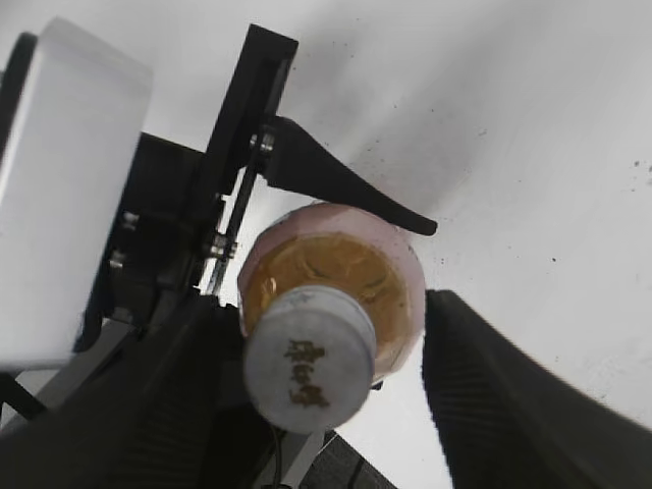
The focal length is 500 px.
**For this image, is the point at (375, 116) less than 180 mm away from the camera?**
no

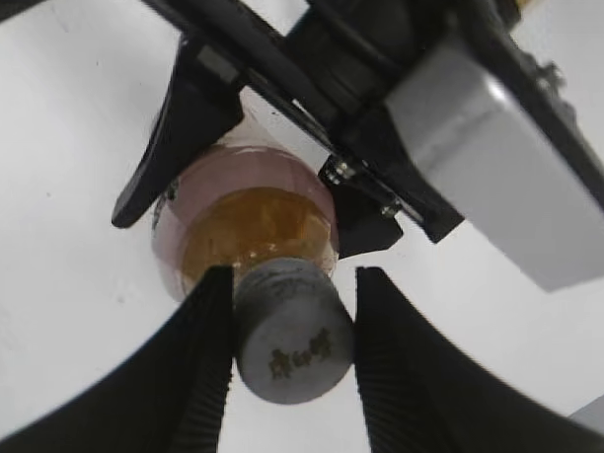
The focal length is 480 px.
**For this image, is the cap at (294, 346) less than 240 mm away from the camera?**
yes

